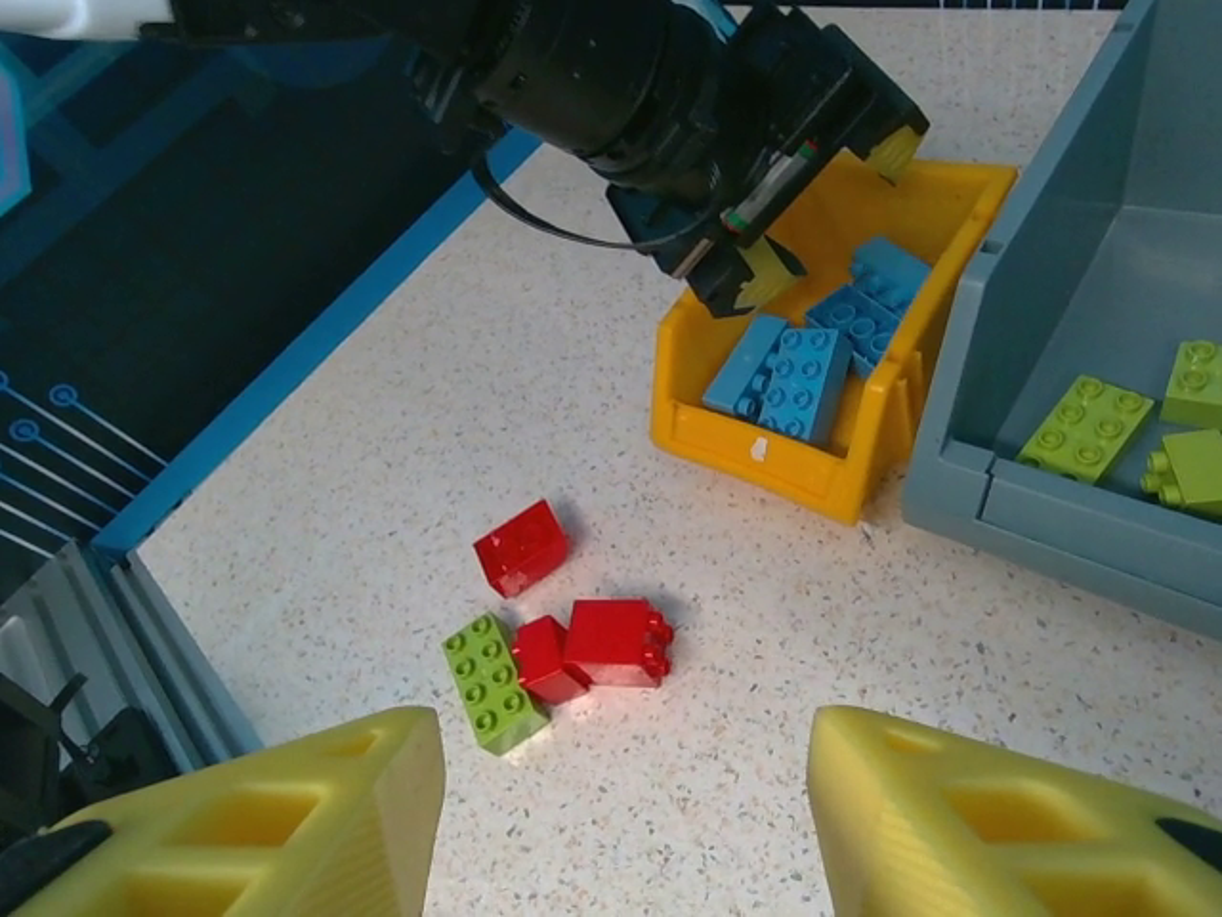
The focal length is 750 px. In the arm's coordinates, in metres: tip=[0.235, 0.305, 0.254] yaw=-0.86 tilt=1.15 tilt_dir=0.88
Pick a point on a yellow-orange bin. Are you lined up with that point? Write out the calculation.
Yellow-orange bin: at (936, 214)
Where the gripper would land if lowered vertically: below the picture
Error right in the picture ~ 0.108 m
Error up in the picture ~ 0.306 m
Picture right, in the arm's axes = (cos(yaw), sin(yaw)) = (cos(-0.86), sin(-0.86)) = (0.652, -0.758)
Picture up, in the arm's axes = (-sin(yaw), cos(yaw)) = (0.758, 0.652)
Move = error right * picture right + error up * picture up = 0.108 * (0.652, -0.758) + 0.306 * (0.758, 0.652) = (0.302, 0.118) m
Target = tip + move = (0.235, 0.305) + (0.302, 0.118) = (0.537, 0.423) m
Length of the move = sqrt(0.302**2 + 0.118**2) = 0.324 m
Lined up (within 0.02 m)? 0.324 >= 0.02, so no
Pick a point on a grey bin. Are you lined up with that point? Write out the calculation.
Grey bin: at (1093, 276)
Where the gripper would land if lowered vertically: below the picture
Error right in the picture ~ 0.178 m
Error up in the picture ~ 0.285 m
Picture right, in the arm's axes = (cos(yaw), sin(yaw)) = (cos(-0.86), sin(-0.86)) = (0.652, -0.758)
Picture up, in the arm's axes = (-sin(yaw), cos(yaw)) = (0.758, 0.652)
Move = error right * picture right + error up * picture up = 0.178 * (0.652, -0.758) + 0.285 * (0.758, 0.652) = (0.332, 0.051) m
Target = tip + move = (0.235, 0.305) + (0.332, 0.051) = (0.567, 0.356) m
Length of the move = sqrt(0.332**2 + 0.051**2) = 0.336 m
Lined up (within 0.02 m)? 0.336 >= 0.02, so no
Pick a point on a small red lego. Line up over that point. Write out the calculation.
Small red lego: at (527, 545)
Where the gripper would land if lowered vertically: below the picture
Error right in the picture ~ -0.135 m
Error up in the picture ~ 0.185 m
Picture right, in the arm's axes = (cos(yaw), sin(yaw)) = (cos(-0.86), sin(-0.86)) = (0.652, -0.758)
Picture up, in the arm's axes = (-sin(yaw), cos(yaw)) = (0.758, 0.652)
Move = error right * picture right + error up * picture up = -0.135 * (0.652, -0.758) + 0.185 * (0.758, 0.652) = (0.052, 0.223) m
Target = tip + move = (0.235, 0.305) + (0.052, 0.223) = (0.287, 0.528) m
Length of the move = sqrt(0.052**2 + 0.223**2) = 0.229 m
Already lined up (within 0.02 m)? 0.229 >= 0.02, so no
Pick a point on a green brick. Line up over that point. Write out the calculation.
Green brick: at (503, 715)
Where the gripper would land if lowered vertically: below the picture
Error right in the picture ~ -0.144 m
Error up in the picture ~ 0.095 m
Picture right, in the arm's axes = (cos(yaw), sin(yaw)) = (cos(-0.86), sin(-0.86)) = (0.652, -0.758)
Picture up, in the arm's axes = (-sin(yaw), cos(yaw)) = (0.758, 0.652)
Move = error right * picture right + error up * picture up = -0.144 * (0.652, -0.758) + 0.095 * (0.758, 0.652) = (-0.022, 0.171) m
Target = tip + move = (0.235, 0.305) + (-0.022, 0.171) = (0.213, 0.476) m
Length of the move = sqrt((-0.022)**2 + 0.171**2) = 0.172 m
Already lined up (within 0.02 m)? 0.172 >= 0.02, so no
